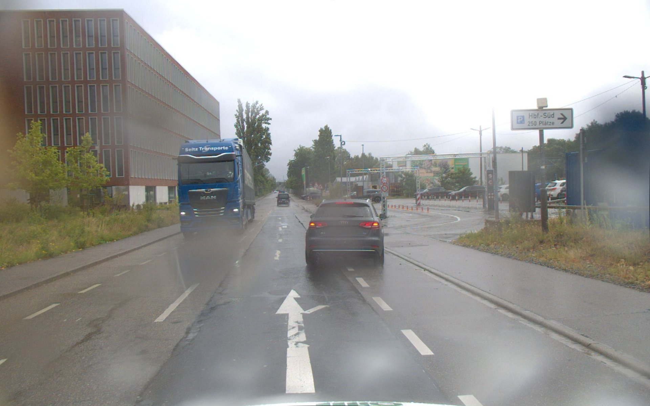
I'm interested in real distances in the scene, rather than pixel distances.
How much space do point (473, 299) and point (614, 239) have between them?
5.24m

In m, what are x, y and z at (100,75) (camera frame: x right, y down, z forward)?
(-25.21, -12.97, 59.85)

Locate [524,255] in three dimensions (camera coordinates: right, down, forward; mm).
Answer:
(4232, 1159, 11933)

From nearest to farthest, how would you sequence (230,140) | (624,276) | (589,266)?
(624,276)
(589,266)
(230,140)

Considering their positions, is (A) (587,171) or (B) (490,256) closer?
(B) (490,256)

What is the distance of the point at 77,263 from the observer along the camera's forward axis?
46.8 feet

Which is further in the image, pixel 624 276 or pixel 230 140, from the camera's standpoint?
pixel 230 140

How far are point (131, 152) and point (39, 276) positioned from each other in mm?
52222

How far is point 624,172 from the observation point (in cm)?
1567

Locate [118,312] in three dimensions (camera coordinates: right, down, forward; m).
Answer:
(-2.94, 1.49, 7.60)

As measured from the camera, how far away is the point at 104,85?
59.9 meters

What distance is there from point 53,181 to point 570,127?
30329 millimetres

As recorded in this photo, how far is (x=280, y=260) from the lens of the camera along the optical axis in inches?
442

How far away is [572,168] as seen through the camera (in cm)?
1764

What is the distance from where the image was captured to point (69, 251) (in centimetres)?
1778

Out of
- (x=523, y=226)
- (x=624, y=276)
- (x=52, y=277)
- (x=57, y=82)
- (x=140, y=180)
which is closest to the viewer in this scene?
(x=624, y=276)

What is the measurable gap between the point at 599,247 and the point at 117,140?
57649mm

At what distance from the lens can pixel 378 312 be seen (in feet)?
23.2

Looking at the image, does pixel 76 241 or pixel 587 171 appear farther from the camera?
pixel 76 241

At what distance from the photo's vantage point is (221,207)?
72.9 feet

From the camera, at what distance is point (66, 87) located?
59561 millimetres

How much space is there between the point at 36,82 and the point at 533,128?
5971 centimetres

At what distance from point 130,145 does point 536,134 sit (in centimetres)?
5402
